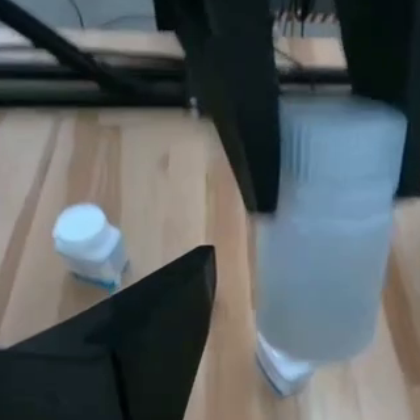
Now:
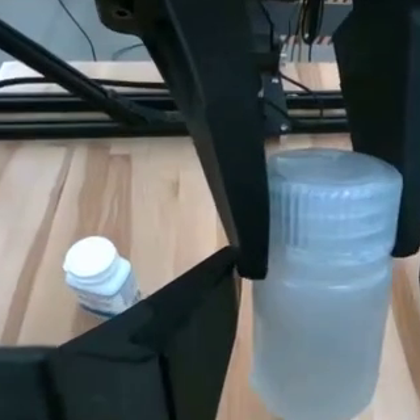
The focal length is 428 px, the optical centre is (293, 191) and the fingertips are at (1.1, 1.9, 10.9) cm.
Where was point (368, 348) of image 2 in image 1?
[368, 292]
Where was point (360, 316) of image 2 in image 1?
[363, 256]
